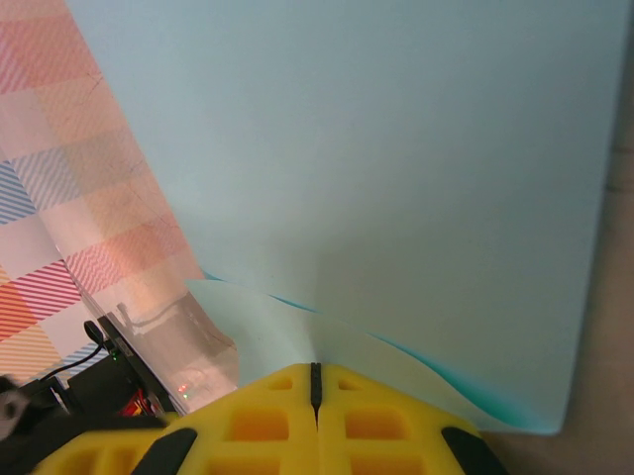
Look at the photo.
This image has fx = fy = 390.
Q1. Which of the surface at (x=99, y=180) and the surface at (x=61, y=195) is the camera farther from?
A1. the surface at (x=61, y=195)

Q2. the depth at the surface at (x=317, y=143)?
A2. about 6.0 cm

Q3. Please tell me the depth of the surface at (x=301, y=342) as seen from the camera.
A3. about 9.7 cm

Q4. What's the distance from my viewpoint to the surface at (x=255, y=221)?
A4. about 8.6 cm

